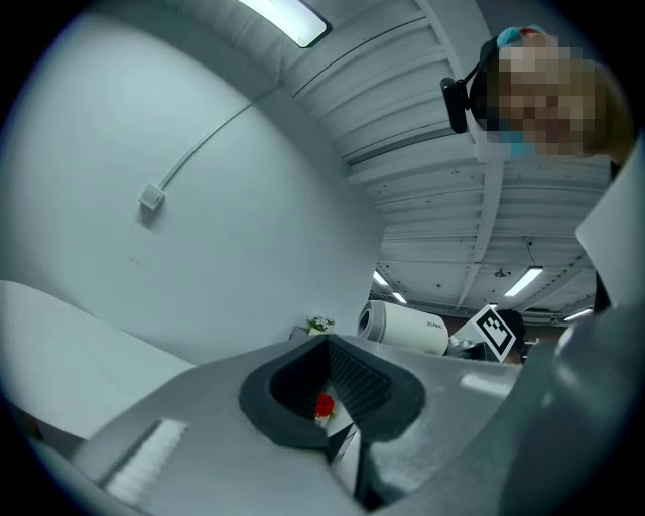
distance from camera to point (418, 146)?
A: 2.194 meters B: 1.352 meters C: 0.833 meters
C
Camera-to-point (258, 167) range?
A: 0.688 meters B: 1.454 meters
A
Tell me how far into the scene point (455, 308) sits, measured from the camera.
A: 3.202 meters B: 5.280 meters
A
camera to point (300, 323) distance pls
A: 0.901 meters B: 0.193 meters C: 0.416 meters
A
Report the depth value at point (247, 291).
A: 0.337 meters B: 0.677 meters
B
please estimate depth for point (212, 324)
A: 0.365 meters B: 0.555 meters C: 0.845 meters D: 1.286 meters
B
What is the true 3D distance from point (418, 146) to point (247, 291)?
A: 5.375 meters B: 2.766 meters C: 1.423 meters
C
